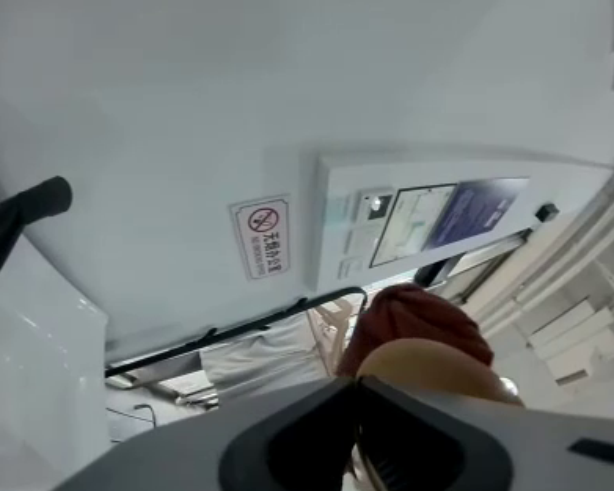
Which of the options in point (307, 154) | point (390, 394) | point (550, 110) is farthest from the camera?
point (550, 110)

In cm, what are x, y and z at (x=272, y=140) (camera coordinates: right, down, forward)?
(-6.1, -17.7, 38.9)

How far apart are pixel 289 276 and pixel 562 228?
3.472 m

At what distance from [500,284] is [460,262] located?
1863 mm

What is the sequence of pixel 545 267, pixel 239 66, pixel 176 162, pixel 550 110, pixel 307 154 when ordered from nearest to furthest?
pixel 239 66 → pixel 176 162 → pixel 307 154 → pixel 550 110 → pixel 545 267

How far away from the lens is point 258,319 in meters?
0.743

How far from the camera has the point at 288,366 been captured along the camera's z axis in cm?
96.9

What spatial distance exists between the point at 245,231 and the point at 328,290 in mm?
358

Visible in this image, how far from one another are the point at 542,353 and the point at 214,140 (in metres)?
5.289

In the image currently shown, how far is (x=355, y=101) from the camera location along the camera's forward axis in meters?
0.375

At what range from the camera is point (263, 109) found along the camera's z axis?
34.5 centimetres

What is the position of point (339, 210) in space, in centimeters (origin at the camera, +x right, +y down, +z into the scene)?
(6.8, -7.4, 49.4)

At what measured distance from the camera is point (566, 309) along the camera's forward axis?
2294 millimetres

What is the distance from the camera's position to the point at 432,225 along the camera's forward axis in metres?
0.670

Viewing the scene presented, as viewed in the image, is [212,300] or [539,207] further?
[539,207]

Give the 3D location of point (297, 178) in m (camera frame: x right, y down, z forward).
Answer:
(-0.020, -0.132, 0.460)

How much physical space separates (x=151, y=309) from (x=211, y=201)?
351 mm

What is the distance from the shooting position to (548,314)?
2590mm

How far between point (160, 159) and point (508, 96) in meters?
0.775

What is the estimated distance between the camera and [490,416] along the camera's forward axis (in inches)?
1.88

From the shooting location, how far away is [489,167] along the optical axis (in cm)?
55.1

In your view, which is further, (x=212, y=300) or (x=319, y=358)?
(x=319, y=358)

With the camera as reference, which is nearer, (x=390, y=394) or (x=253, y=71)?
(x=390, y=394)
